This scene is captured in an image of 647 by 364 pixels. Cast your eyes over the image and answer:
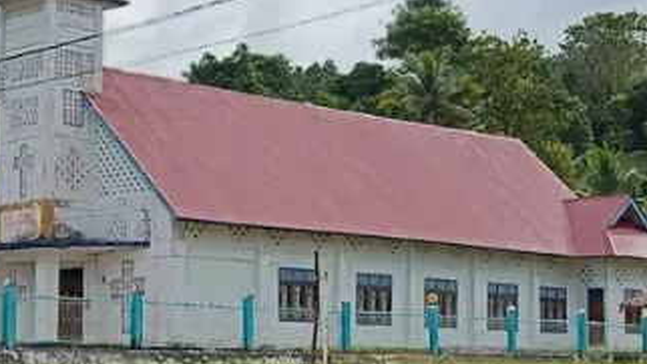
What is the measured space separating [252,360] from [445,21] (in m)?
44.8

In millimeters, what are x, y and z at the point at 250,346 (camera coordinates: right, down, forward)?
(-1418, 3187, 32393)

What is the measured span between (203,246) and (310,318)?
313cm

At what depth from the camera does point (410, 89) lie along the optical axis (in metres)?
55.2

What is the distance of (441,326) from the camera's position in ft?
125

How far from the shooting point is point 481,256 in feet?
131

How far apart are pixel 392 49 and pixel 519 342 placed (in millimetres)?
35443

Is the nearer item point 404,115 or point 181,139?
point 181,139

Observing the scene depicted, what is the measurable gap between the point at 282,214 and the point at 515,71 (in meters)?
22.1

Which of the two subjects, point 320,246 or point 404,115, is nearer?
point 320,246

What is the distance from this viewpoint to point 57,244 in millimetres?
33427

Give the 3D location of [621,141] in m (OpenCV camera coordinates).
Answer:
(12.88, -1.73, 71.42)

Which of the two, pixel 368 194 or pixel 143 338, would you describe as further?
pixel 368 194

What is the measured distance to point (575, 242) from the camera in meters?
42.9

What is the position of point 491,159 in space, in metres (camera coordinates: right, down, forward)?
(4.55, -0.60, 44.99)

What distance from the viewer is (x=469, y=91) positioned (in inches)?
2184

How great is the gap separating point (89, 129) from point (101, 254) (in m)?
2.64

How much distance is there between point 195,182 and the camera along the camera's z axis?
34065 mm

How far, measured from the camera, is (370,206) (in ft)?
123

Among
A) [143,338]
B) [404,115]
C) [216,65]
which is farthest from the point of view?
[216,65]

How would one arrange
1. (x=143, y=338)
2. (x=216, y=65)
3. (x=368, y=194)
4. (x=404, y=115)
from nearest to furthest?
(x=143, y=338) → (x=368, y=194) → (x=404, y=115) → (x=216, y=65)

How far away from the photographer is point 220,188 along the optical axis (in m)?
34.5

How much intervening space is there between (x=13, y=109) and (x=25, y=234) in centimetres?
267
